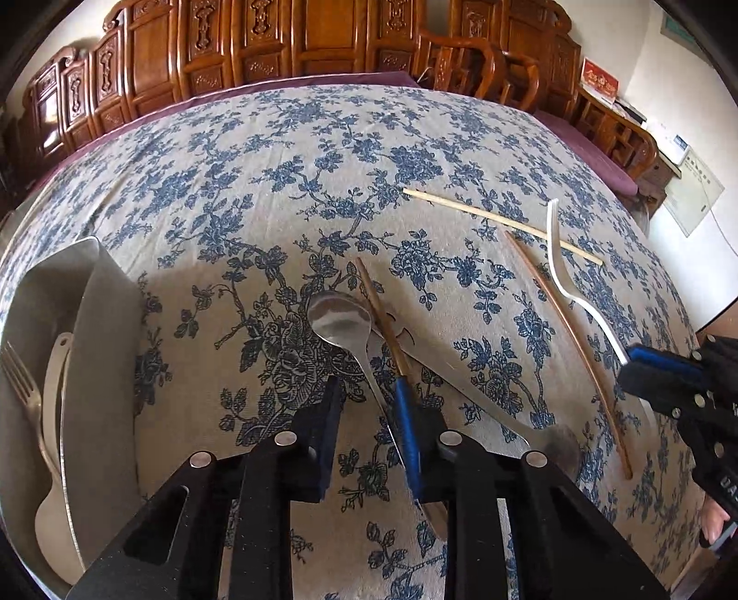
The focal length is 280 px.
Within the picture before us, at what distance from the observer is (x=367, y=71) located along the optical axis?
749 millimetres

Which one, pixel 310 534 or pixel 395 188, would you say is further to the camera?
pixel 395 188

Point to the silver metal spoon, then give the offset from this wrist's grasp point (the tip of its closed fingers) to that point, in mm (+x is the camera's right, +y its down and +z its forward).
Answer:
(344, 322), offset (-12, -30, 10)

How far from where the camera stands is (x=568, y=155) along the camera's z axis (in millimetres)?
326

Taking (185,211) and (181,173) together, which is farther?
(181,173)

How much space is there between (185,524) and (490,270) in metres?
0.195

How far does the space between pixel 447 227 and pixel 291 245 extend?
10.8 centimetres

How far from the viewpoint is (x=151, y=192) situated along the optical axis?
0.197m

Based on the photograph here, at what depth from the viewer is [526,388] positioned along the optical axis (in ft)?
0.444

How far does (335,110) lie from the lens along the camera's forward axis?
289 mm

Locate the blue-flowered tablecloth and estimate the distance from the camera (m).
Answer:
(258,184), 0.201 m

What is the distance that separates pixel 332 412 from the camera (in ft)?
0.303

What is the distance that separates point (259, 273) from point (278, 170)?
11.3 cm

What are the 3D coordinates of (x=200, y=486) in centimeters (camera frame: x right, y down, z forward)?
(-4.2, 4.3, 5.2)

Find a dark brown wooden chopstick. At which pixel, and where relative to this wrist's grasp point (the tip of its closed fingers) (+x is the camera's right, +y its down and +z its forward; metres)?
(381, 318), offset (0.007, -0.033, 0.018)

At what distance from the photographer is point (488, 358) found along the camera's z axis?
0.469 ft

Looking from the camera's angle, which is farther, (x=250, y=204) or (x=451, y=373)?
(x=250, y=204)

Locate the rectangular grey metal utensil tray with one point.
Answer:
(99, 351)

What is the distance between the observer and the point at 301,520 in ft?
0.320

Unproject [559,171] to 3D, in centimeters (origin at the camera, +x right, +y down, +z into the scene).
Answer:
(25.3, -18.9, 27.9)
